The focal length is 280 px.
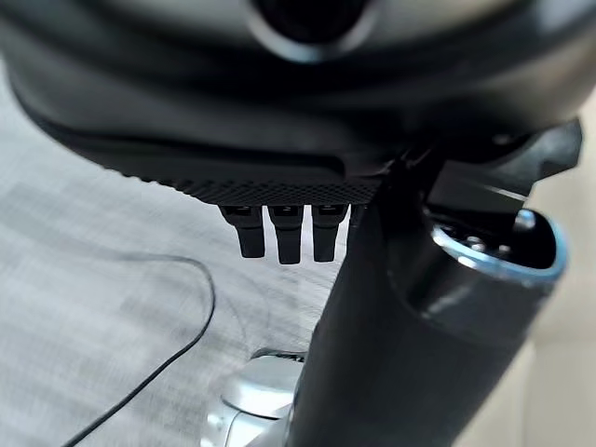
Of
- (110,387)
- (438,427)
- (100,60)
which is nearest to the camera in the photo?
(100,60)

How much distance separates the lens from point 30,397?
0.54 metres

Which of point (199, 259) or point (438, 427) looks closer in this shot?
point (438, 427)

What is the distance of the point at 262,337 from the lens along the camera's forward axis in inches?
24.72

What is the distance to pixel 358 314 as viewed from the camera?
7.0 cm

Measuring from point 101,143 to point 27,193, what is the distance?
906mm

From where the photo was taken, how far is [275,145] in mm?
61

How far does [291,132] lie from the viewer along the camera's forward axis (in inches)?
2.24

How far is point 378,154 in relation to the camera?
0.200 feet

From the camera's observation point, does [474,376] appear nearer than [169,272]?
Yes

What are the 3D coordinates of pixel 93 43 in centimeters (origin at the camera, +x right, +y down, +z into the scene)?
(-3.3, -2.9, 4.3)

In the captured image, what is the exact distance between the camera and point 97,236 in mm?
665

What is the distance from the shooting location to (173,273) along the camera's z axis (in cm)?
66.0

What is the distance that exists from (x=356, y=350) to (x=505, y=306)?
35mm

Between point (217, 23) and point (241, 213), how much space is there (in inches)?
3.70

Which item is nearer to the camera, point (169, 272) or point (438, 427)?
point (438, 427)

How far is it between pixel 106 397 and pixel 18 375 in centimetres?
18.3

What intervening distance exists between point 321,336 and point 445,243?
0.05 metres

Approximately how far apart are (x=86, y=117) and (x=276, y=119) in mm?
37

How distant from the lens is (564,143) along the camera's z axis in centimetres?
5.7

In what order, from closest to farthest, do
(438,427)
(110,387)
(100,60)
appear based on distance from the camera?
(100,60) < (438,427) < (110,387)

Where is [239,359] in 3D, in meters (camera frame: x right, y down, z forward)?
(-0.156, 0.274, 0.615)

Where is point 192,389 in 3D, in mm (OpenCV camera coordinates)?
(-249, 324, 589)
